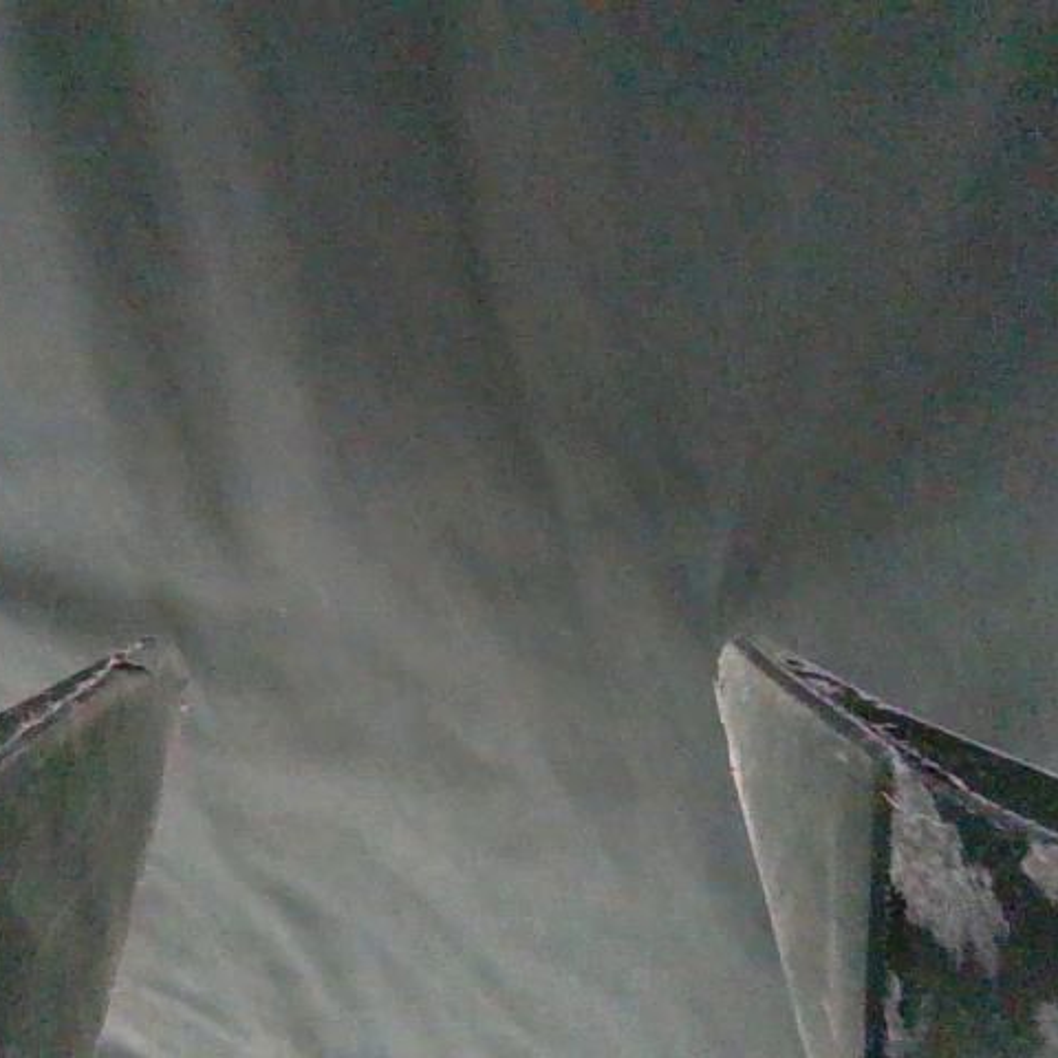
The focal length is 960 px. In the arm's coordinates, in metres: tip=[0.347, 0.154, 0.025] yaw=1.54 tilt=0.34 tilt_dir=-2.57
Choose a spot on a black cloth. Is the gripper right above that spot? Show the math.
Black cloth: pixel (435, 351)
Going straight down, the gripper lands at: (471, 587)
Error right in the picture: about -0.005 m
Error up in the picture: about 0.043 m
Picture right, in the arm's axes = (cos(yaw), sin(yaw)) = (cos(1.54), sin(1.54)) = (0.031, 1.000)
Picture up, in the arm's axes = (-sin(yaw), cos(yaw)) = (-1.000, 0.031)
Move = error right * picture right + error up * picture up = -0.005 * (0.031, 1.000) + 0.043 * (-1.000, 0.031) = (-0.043, -0.004) m
Target = tip + move = (0.347, 0.154) + (-0.043, -0.004) = (0.304, 0.150) m
Length of the move = sqrt((-0.043)^2 + (-0.004)^2) = 0.043 m
Lined up (within 0.02 m)? 0.043 >= 0.02, so no
